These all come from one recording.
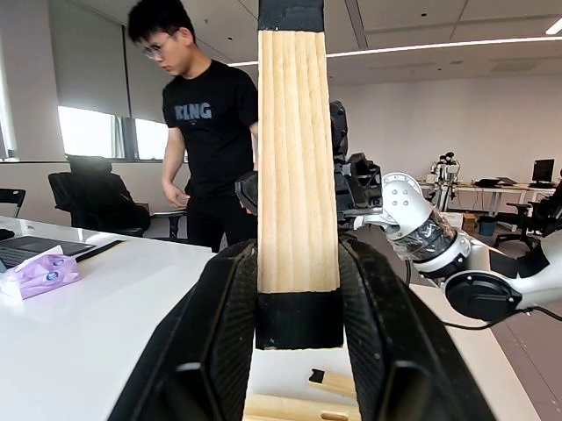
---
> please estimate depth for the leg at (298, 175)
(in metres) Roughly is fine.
0.10
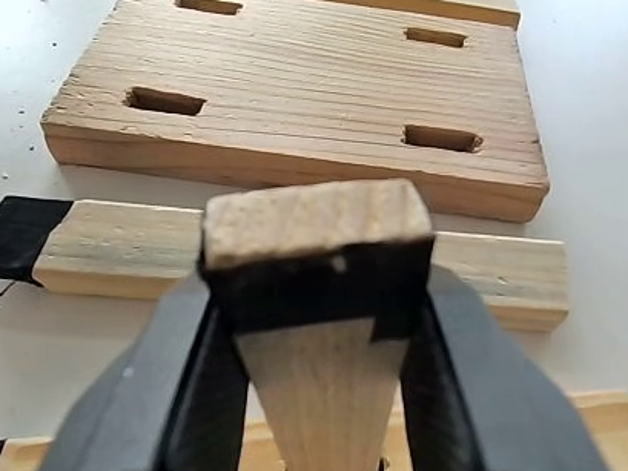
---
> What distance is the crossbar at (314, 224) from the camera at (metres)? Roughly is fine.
0.07
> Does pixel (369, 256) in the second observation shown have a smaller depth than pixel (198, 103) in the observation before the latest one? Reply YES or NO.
YES
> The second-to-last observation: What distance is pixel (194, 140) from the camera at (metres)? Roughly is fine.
1.00
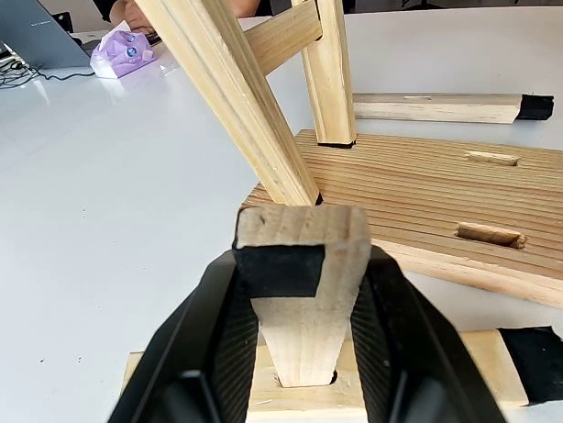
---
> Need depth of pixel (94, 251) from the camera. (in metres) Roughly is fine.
0.26
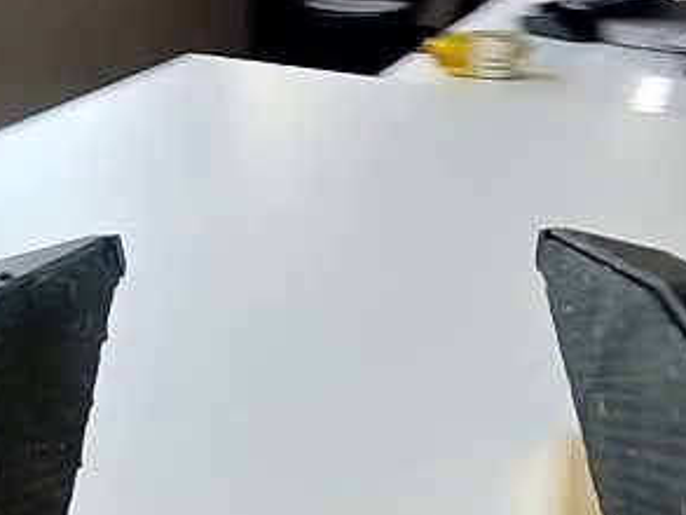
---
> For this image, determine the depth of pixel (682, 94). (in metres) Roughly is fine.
0.64
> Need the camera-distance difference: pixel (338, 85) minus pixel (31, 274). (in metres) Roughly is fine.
0.60
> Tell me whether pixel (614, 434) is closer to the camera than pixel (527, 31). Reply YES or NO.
YES
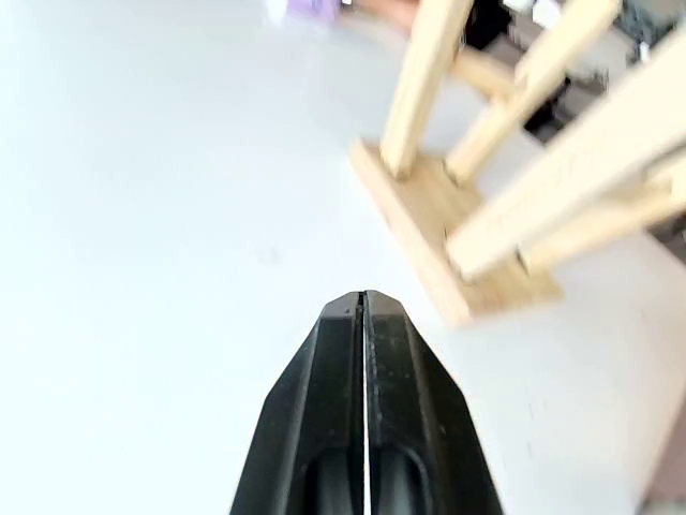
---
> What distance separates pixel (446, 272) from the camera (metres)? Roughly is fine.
0.27
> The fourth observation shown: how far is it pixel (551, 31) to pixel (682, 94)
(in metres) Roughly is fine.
0.21
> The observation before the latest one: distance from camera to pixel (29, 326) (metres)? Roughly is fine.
0.07
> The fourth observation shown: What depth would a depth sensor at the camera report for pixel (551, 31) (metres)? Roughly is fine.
0.81
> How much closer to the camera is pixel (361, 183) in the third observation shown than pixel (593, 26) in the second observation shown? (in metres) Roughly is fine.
0.09
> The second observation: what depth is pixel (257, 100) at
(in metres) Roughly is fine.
0.23
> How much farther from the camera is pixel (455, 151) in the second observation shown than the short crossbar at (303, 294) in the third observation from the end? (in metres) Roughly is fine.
0.15
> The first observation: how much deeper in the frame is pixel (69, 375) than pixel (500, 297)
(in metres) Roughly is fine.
0.08
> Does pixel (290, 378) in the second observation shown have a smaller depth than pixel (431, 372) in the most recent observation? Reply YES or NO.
NO
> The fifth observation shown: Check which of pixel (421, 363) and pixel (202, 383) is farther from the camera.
pixel (202, 383)
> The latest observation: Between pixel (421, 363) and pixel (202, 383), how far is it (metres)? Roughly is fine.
0.14
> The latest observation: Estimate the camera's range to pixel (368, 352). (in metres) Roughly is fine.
0.07
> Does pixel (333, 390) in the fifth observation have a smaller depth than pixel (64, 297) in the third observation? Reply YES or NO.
YES
